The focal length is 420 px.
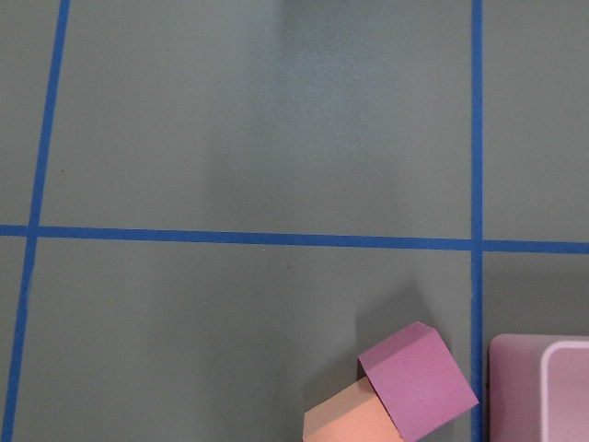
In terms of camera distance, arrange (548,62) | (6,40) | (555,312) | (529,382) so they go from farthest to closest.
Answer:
(6,40), (548,62), (555,312), (529,382)

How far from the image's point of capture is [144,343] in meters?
0.376

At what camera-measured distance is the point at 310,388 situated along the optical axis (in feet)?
1.198

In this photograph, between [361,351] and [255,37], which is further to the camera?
[255,37]

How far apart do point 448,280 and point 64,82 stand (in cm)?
40.2

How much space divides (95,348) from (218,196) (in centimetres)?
17.4

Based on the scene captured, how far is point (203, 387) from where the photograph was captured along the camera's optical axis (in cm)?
36.9

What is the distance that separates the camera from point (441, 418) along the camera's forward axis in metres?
0.291

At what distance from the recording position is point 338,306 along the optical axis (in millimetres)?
372

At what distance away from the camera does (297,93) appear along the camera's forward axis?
396 millimetres

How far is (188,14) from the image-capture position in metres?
0.410

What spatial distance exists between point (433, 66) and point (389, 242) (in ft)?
0.555

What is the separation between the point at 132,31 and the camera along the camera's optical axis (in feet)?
1.346

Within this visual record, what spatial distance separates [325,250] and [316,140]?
0.102 metres

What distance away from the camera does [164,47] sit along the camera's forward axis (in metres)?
0.407

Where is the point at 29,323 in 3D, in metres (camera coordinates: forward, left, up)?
(0.382, 0.239, -0.094)

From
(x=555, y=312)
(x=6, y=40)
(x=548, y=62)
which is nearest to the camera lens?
(x=555, y=312)

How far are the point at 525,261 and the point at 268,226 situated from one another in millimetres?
228

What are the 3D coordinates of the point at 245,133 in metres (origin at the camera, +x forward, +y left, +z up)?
(0.394, 0.046, 0.080)

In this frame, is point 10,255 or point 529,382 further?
point 10,255

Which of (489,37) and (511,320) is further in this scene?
(489,37)

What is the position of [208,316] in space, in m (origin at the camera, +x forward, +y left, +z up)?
(0.376, 0.076, -0.086)

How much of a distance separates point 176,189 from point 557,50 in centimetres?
37.4
